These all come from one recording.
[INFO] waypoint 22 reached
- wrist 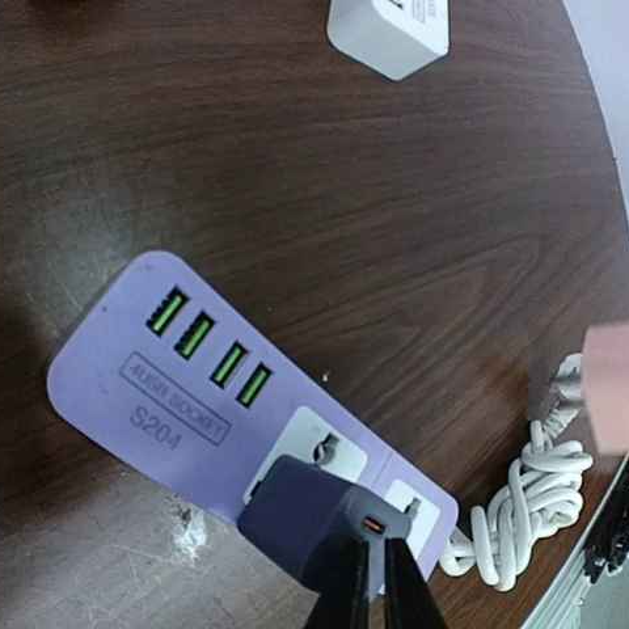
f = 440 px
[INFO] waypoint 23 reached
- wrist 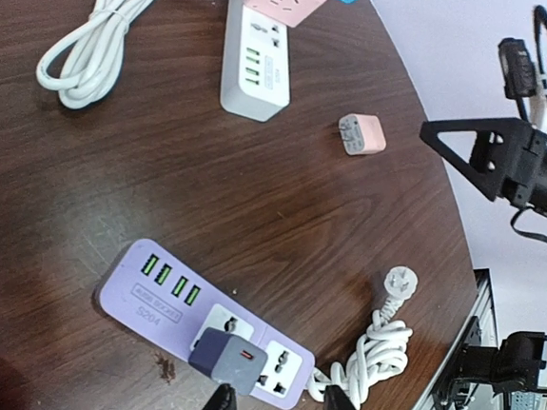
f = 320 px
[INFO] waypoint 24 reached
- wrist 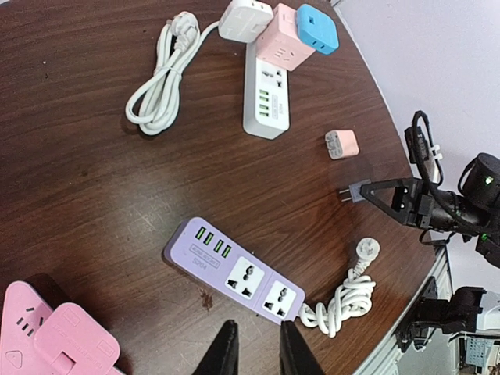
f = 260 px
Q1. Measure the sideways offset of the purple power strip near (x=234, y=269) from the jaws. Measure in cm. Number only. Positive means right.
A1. -2.4

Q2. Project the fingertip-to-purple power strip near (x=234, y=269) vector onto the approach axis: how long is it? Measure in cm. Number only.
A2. 13.4

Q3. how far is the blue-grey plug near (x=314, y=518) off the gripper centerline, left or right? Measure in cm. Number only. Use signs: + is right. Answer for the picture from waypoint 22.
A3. -1.4

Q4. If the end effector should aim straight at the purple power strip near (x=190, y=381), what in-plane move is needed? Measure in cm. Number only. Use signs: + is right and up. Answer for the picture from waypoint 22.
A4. -4.7, 3.2

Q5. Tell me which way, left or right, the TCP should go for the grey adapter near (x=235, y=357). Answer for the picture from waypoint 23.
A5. left

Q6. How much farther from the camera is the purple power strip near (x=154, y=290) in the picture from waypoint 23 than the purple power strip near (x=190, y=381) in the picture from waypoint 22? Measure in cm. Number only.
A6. 6.5

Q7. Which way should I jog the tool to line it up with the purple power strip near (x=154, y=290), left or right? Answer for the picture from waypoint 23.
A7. left

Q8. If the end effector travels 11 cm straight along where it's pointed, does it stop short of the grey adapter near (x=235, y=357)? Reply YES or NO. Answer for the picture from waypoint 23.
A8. NO

